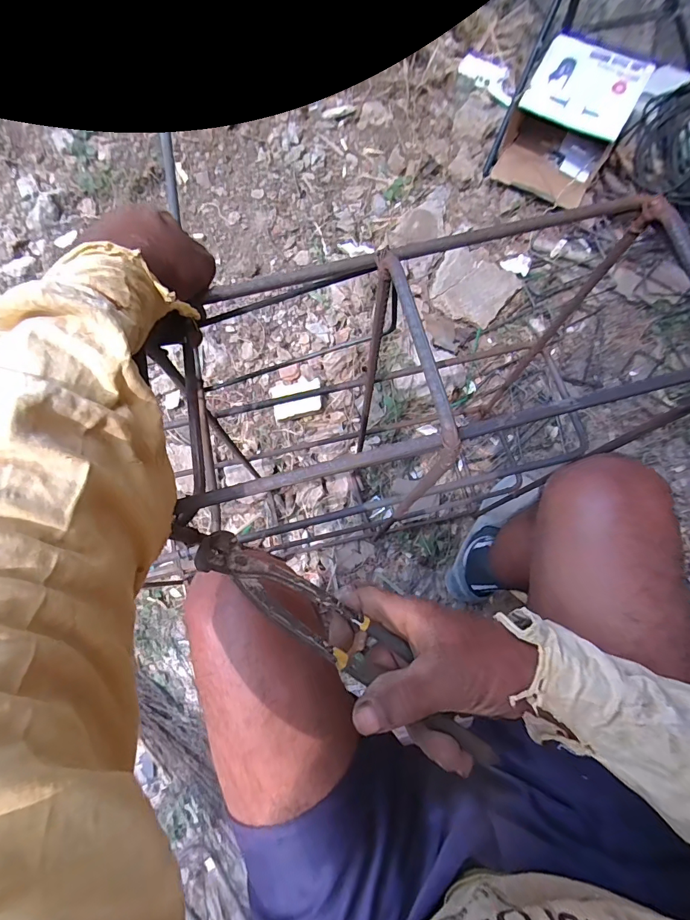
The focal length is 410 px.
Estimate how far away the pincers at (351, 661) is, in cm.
27.1
